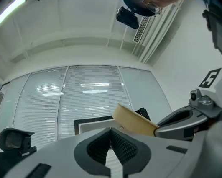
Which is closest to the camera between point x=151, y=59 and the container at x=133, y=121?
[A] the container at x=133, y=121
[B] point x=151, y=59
A
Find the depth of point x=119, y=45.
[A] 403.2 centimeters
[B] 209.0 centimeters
B
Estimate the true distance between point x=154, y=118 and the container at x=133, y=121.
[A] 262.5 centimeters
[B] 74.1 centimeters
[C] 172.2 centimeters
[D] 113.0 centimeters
D
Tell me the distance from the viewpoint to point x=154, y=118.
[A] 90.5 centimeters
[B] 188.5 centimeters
A
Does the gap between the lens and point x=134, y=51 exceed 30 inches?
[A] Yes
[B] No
A
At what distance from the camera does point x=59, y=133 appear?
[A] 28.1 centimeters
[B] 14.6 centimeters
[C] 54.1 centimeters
C
